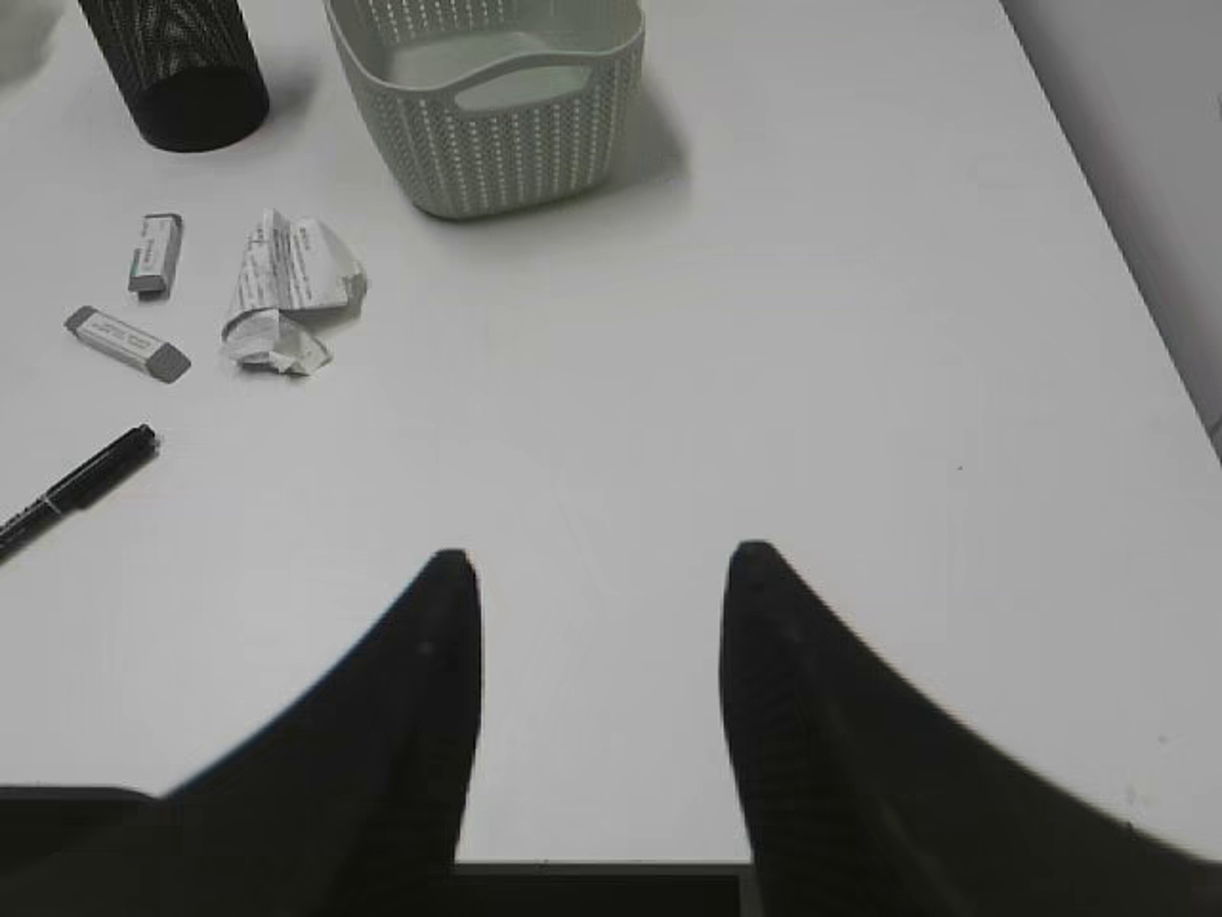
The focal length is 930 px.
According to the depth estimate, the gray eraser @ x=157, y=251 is 47.8 cm from the camera.
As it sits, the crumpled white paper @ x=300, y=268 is 3.9 cm tall.
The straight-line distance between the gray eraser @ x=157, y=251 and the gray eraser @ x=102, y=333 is 5.7 cm.
